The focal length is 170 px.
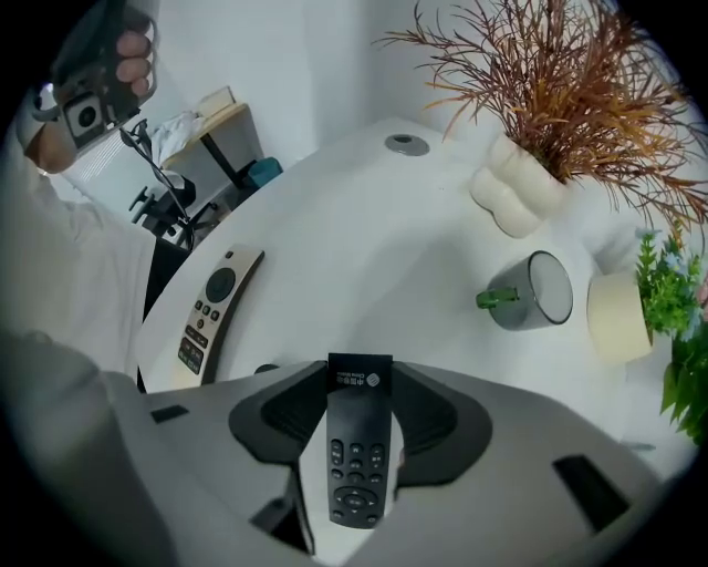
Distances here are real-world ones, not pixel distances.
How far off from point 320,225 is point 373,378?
14.6cm

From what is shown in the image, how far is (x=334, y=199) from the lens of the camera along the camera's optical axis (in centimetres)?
17.5

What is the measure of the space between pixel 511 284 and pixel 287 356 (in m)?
0.18

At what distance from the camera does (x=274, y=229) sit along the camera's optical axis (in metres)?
0.17

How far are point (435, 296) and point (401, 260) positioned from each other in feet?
0.14

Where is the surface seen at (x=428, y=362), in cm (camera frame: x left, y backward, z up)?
(-5.6, -11.6, -6.2)

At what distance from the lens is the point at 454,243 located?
0.489 feet

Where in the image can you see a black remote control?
(357, 466)

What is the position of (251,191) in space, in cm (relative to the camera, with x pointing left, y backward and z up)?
(102.4, -136.4, 89.3)

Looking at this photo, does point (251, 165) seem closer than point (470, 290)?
No

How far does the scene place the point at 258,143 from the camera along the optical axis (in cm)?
106.9

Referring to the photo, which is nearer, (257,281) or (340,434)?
(340,434)

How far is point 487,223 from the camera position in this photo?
156 millimetres

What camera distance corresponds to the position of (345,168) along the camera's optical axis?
19.4 centimetres

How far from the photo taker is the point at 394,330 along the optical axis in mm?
126

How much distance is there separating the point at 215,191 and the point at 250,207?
2.05 meters

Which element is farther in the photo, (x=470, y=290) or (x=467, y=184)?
(x=467, y=184)

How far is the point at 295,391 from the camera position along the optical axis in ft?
0.24
